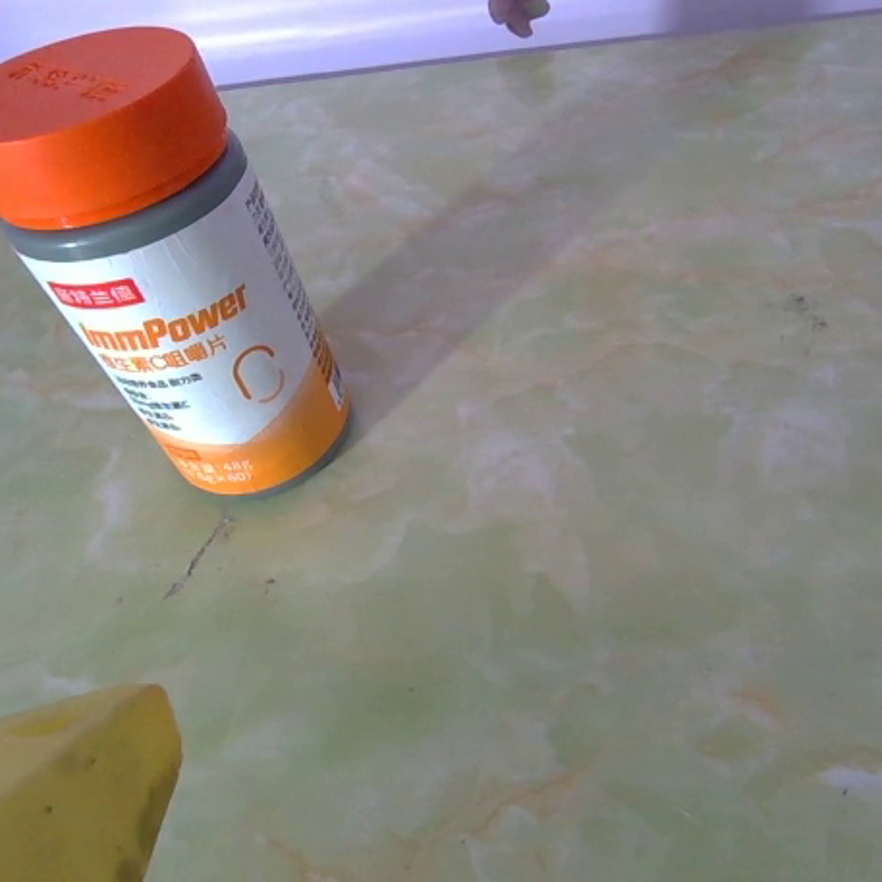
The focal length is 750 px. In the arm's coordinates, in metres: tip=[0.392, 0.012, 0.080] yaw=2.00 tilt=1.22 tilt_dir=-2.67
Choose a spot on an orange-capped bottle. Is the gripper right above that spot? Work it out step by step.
Orange-capped bottle: at (145, 265)
Where the gripper would land: (585, 865)
Gap right in the picture: about -0.079 m
Gap up in the picture: about 0.090 m
Picture right, in the arm's axes = (cos(yaw), sin(yaw)) = (cos(2.00), sin(2.00)) = (-0.416, 0.909)
Picture up, in the arm's axes = (-sin(yaw), cos(yaw)) = (-0.909, -0.416)
Move = gap right * picture right + gap up * picture up = -0.079 * (-0.416, 0.909) + 0.090 * (-0.909, -0.416) = (-0.049, -0.109) m
Goal = tip + move = (0.392, 0.012) + (-0.049, -0.109) = (0.343, -0.097) m
Distance to move = sqrt((-0.049)^2 + (-0.109)^2) = 0.120 m
Lined up (within 0.02 m)? 0.120 >= 0.02, so no
